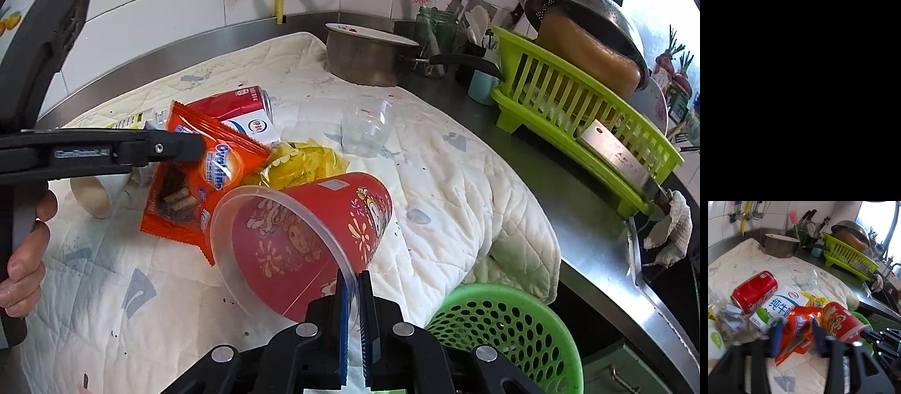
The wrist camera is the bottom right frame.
What's the camera depth reading for the orange snack bag seen at (800, 330), in cm?
Answer:
12.1
What's the camera depth reading for pixel (864, 303), in cm?
Answer:
40.3
What's the camera depth reading for pixel (740, 325), in cm?
Answer:
12.6
What's the camera depth reading for pixel (763, 278), in cm?
Answer:
18.7
